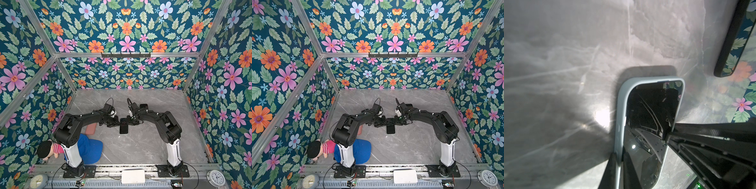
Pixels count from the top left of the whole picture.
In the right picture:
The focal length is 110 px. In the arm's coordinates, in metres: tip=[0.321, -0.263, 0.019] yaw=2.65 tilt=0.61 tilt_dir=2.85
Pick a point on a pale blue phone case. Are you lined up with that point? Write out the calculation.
Pale blue phone case: pixel (621, 103)
Spot straight below the gripper: (619, 159)
Error right in the image: about 0.002 m
Error up in the image: about 0.049 m
Image right, in the arm's axes = (cos(yaw), sin(yaw)) = (cos(2.65), sin(2.65)) = (-0.882, 0.472)
Image up, in the arm's axes = (-sin(yaw), cos(yaw)) = (-0.472, -0.882)
Move = error right * image right + error up * image up = 0.002 * (-0.882, 0.472) + 0.049 * (-0.472, -0.882) = (-0.025, -0.042) m
Target = tip + move = (0.321, -0.263) + (-0.025, -0.042) = (0.296, -0.305) m
Distance to move = sqrt((-0.025)^2 + (-0.042)^2) = 0.049 m
Lined up (within 0.02 m)? 0.049 >= 0.02, so no
